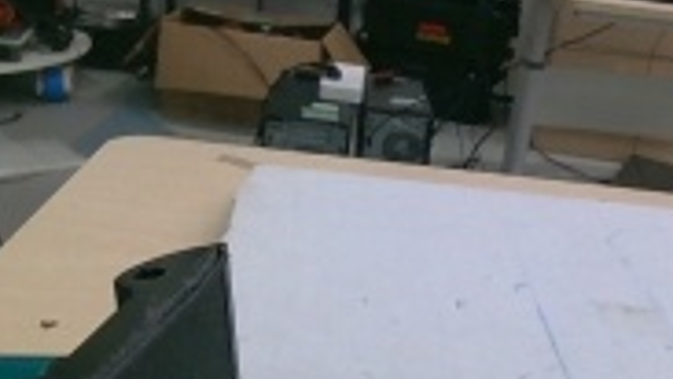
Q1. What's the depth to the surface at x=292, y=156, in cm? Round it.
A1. Estimated at 52 cm.

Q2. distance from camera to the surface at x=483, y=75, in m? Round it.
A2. It's roughly 2.80 m from the lens.

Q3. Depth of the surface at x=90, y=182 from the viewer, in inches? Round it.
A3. The surface at x=90, y=182 sits about 18 in away.

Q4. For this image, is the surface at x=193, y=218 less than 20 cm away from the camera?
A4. nope

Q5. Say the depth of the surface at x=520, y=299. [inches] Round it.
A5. Its depth is about 13 in.

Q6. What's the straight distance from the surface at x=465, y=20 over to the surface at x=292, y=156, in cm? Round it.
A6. They're about 236 cm apart.

